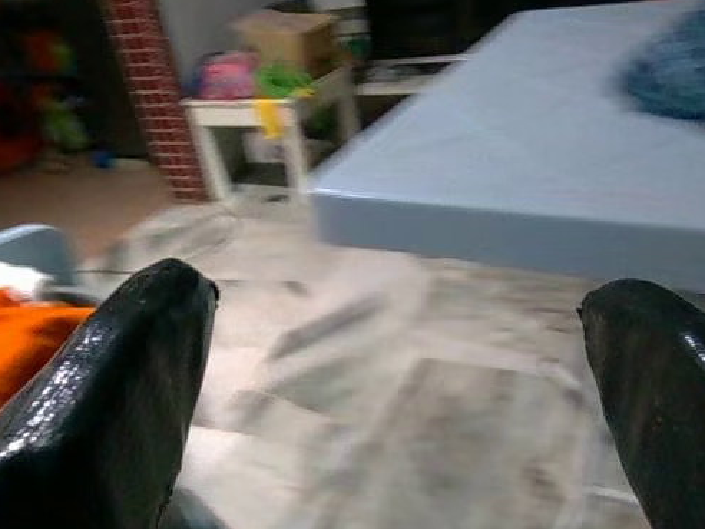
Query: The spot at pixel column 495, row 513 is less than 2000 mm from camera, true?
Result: yes
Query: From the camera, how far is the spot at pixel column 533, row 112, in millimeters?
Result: 512 mm
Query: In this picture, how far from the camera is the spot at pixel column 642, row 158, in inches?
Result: 15.6 in
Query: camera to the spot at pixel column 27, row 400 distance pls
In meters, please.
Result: 0.060 m
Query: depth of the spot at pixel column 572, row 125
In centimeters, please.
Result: 46.9 cm
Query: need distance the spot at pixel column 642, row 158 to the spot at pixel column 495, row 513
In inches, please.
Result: 30.2 in
